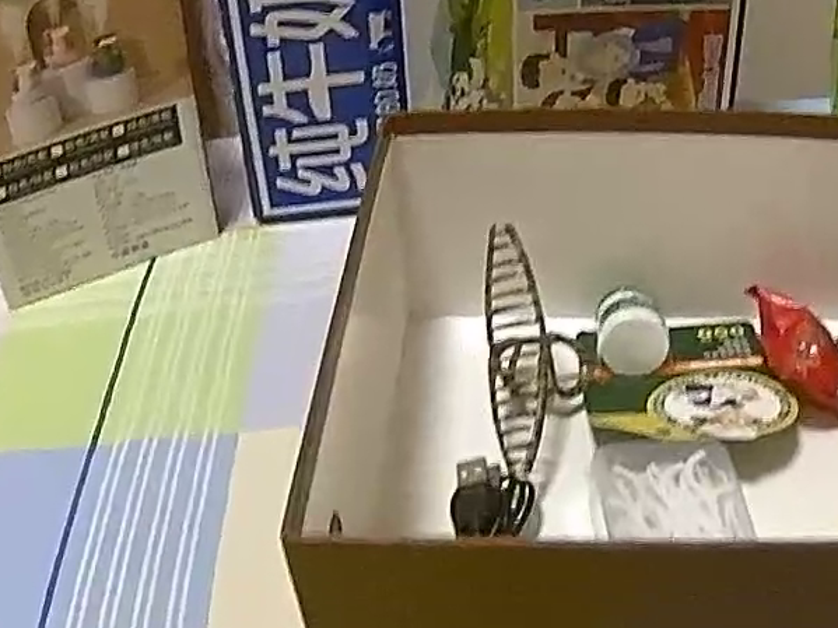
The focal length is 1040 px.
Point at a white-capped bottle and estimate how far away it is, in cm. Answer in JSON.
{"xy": [633, 330], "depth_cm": 46.0}
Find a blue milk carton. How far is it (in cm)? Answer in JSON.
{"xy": [486, 2], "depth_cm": 50.5}
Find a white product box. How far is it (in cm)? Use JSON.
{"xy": [66, 100], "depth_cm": 46.8}
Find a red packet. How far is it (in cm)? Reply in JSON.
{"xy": [800, 351], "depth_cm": 44.8}
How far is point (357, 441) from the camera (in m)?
0.361
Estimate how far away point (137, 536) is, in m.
0.418
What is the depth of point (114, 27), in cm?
45.7
